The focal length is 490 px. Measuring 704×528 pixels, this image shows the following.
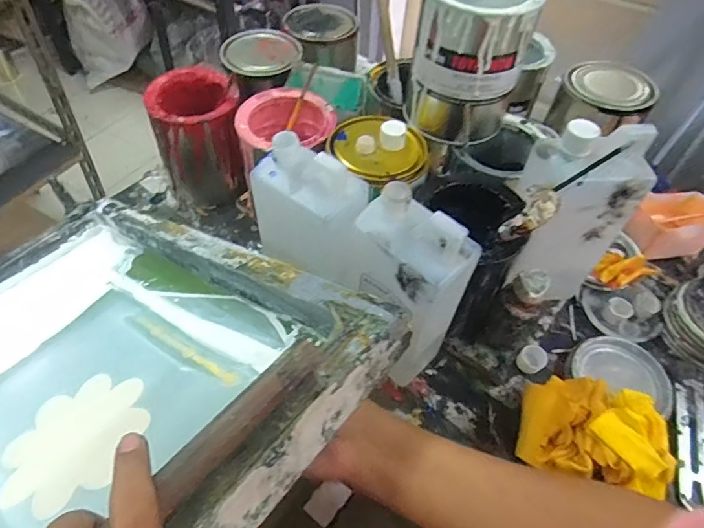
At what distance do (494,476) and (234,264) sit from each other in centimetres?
26.0

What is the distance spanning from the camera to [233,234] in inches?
25.14

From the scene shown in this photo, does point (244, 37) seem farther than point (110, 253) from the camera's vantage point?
Yes

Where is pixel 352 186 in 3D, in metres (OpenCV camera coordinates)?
(0.000, -0.066, 0.418)

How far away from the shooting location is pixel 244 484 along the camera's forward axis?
0.871 ft

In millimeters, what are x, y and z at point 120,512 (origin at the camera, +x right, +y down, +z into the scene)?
(-103, 110, 215)

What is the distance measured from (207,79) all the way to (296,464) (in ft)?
1.62

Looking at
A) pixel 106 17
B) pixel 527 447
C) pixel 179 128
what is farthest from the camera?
pixel 106 17

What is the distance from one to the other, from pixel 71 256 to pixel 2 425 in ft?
0.71

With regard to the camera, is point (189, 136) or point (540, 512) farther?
point (189, 136)

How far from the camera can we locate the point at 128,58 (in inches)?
80.43

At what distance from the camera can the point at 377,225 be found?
1.294 ft

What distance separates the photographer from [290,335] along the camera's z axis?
0.39 m

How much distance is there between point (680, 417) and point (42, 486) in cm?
58.0

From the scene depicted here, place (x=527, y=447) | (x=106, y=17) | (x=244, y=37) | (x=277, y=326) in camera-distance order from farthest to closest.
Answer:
1. (x=106, y=17)
2. (x=244, y=37)
3. (x=527, y=447)
4. (x=277, y=326)

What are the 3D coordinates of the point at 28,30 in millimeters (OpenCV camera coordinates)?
(-698, -505, 1039)

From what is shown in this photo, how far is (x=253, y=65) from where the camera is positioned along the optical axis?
630mm

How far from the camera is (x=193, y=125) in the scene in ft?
1.82

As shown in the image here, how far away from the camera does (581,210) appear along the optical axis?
460 mm

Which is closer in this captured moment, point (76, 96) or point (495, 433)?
point (495, 433)

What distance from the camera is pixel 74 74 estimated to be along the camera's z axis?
214.4cm

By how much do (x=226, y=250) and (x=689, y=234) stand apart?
55.7cm

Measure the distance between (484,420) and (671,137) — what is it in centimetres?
178.6
